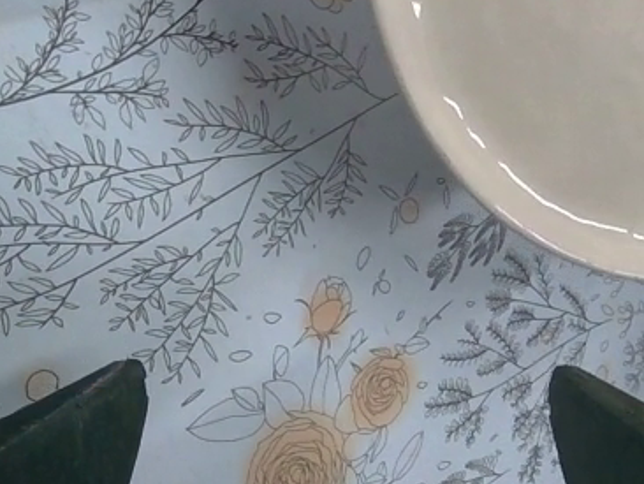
Prompt: What's the range from the camera to the spot at 120,259 in m? A rough figure will do. Answer in a sentence.
Response: The depth is 0.19 m.

Prompt: Please tell me the depth of the spot at 352,185 as seen from the camera. In m, please. A rough figure will do. Tell me briefly.
Response: Around 0.23 m.

Prompt: Need depth of the spot at 423,342 from the camera. In m, please. A rough figure will do. Tell me briefly.
Response: About 0.25 m.

Prompt: Compute the depth of the spot at 90,159 in camera coordinates. In m, please. A rough figure will do. Tell me briefly.
Response: Roughly 0.18 m from the viewpoint.

Prompt: What depth would a depth sensor at the camera report for the spot at 532,233 in m? A rough figure will do. Answer in a sentence.
Response: The spot at 532,233 sits about 0.17 m away.

Prompt: Camera distance of the spot at 53,146 in m? A rough figure will do. Tell me briefly.
Response: Roughly 0.18 m.

Prompt: From this vantage point, how far off is the spot at 127,259 in m? A rough figure will do. Tell me briefly.
Response: Approximately 0.19 m.

